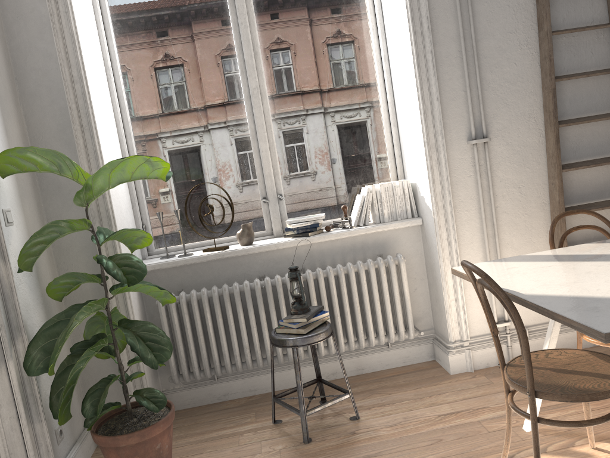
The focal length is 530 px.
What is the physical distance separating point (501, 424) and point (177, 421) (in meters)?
1.81

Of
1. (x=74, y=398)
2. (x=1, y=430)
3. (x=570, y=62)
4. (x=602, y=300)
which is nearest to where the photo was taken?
(x=602, y=300)

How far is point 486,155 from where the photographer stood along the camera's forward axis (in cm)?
305

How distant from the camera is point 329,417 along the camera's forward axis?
289 cm

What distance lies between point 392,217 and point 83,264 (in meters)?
1.85

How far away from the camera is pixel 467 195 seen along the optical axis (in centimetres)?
310

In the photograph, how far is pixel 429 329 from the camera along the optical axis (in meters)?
3.45

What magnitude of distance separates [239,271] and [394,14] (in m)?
1.82

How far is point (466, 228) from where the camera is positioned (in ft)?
10.3

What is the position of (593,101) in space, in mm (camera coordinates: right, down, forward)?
(1707, -781, 3130)

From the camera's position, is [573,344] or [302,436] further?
[573,344]

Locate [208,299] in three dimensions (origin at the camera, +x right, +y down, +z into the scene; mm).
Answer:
(-574, 392, 3135)

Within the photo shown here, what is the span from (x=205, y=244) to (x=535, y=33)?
2362 millimetres

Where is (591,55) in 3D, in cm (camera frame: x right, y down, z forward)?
(168, -105, 310)

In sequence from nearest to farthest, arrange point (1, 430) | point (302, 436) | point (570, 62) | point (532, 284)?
point (532, 284) < point (1, 430) < point (302, 436) < point (570, 62)

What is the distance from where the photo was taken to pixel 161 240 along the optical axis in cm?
344

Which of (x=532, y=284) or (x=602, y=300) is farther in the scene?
(x=532, y=284)

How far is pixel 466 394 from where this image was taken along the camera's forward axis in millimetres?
2904

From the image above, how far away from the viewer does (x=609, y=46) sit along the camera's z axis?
3.11 m

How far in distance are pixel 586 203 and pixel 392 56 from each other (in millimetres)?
1489

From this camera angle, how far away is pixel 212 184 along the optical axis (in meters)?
3.44

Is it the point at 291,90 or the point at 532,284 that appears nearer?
the point at 532,284

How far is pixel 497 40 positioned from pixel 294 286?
1.82 meters
